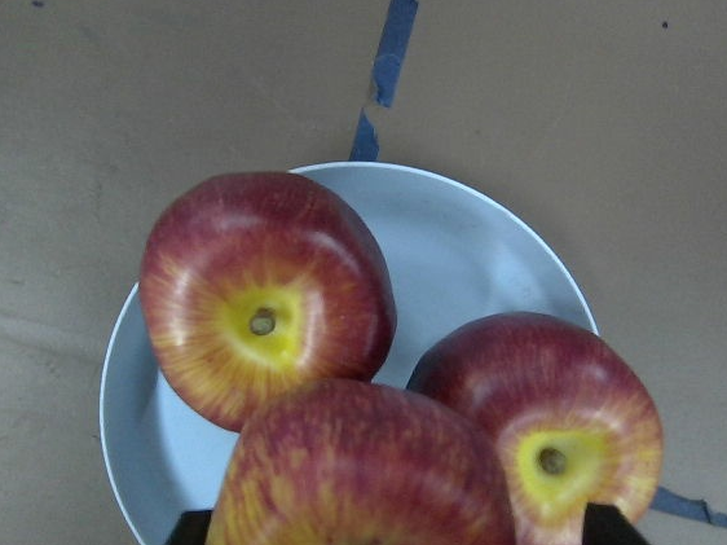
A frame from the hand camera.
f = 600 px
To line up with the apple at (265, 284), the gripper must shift left.
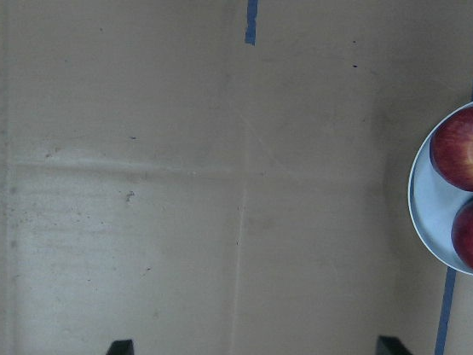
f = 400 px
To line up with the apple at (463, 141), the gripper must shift right.
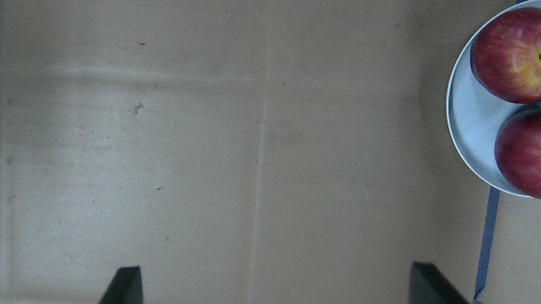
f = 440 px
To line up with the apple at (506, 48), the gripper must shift right.
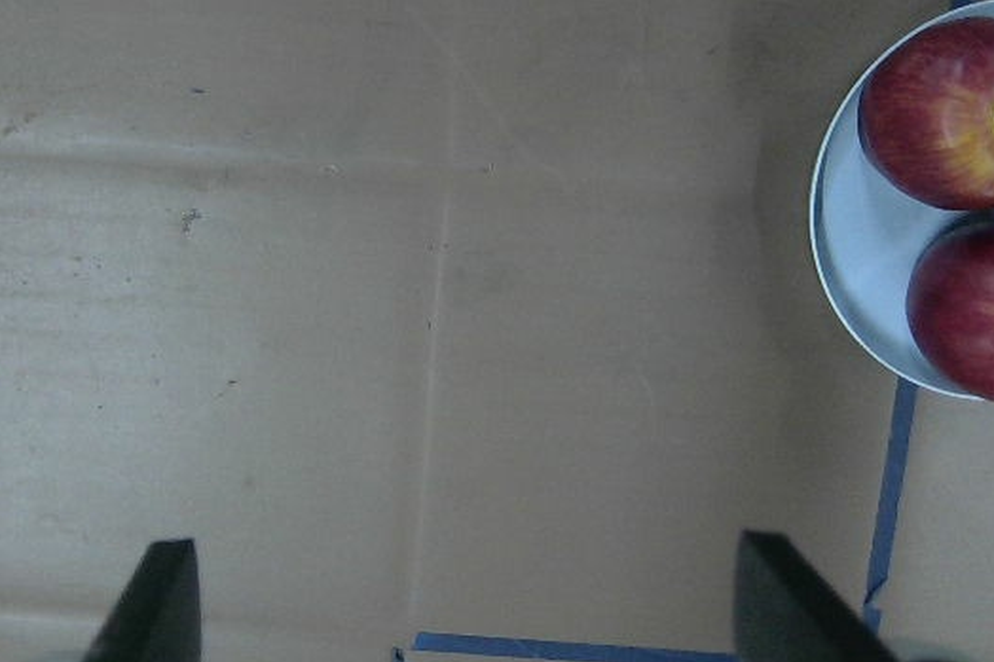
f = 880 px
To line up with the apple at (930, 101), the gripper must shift right.
